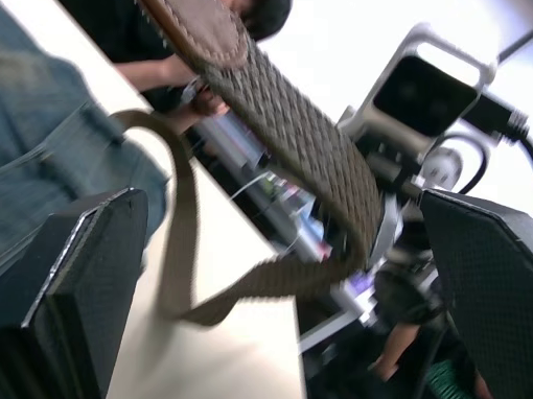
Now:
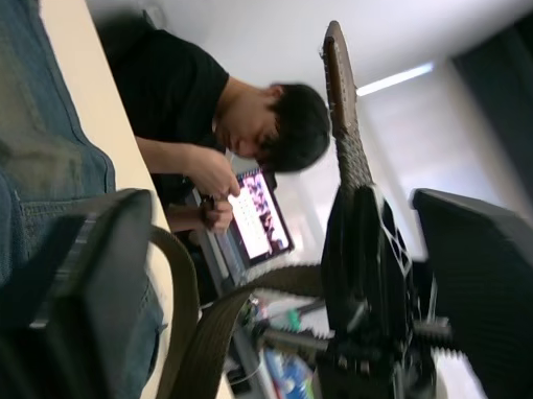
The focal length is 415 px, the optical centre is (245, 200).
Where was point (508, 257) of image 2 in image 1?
on the gripper
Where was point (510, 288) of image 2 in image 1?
on the gripper
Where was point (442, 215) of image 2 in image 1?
on the gripper
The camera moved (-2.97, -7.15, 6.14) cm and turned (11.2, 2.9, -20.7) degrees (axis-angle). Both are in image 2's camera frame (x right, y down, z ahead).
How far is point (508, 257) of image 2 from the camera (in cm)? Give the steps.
Match in image 1: it moves with the camera, so can't triangulate
Depth ≈ 6.8 cm
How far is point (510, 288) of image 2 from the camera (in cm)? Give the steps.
Match in image 1: it moves with the camera, so can't triangulate
Depth ≈ 6.8 cm
